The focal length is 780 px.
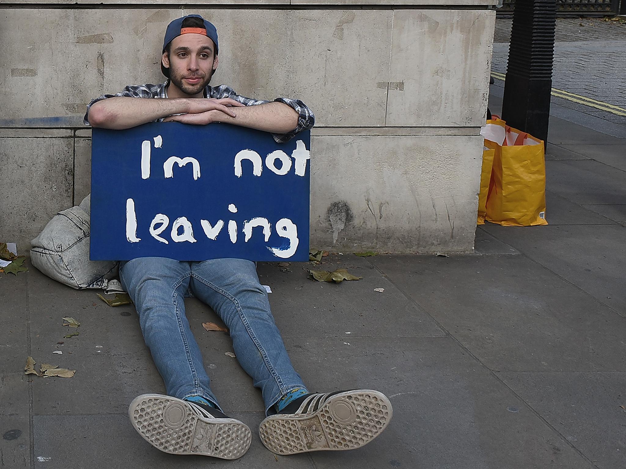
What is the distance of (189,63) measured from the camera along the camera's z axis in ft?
13.2

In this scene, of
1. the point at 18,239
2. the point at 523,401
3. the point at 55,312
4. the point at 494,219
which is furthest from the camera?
the point at 494,219

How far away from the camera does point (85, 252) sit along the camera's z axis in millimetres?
4234

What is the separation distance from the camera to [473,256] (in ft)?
17.0

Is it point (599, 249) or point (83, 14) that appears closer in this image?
point (83, 14)

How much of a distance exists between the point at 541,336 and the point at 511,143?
8.30 ft

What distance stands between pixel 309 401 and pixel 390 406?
12.0 inches

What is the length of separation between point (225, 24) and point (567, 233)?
9.70 feet

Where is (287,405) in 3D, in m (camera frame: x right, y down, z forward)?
(-0.10, 0.64, 2.93)

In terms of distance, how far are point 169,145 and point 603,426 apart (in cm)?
248

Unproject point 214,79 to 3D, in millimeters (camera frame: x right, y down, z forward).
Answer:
(-589, -923, 4645)

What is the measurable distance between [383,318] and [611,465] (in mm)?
1506

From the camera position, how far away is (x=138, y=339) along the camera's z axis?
3.70m

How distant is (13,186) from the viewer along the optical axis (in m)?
4.61

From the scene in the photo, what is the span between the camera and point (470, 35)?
4809 mm

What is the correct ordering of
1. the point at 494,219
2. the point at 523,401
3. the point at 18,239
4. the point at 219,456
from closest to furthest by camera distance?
the point at 219,456 < the point at 523,401 < the point at 18,239 < the point at 494,219

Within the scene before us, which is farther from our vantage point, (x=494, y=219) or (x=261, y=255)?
(x=494, y=219)

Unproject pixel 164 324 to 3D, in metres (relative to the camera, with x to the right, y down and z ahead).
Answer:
(-0.62, 0.38, 3.25)

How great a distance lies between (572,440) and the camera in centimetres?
302

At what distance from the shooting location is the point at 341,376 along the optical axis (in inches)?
135

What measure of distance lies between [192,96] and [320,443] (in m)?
2.13

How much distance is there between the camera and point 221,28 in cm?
457

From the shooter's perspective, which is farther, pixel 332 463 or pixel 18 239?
pixel 18 239
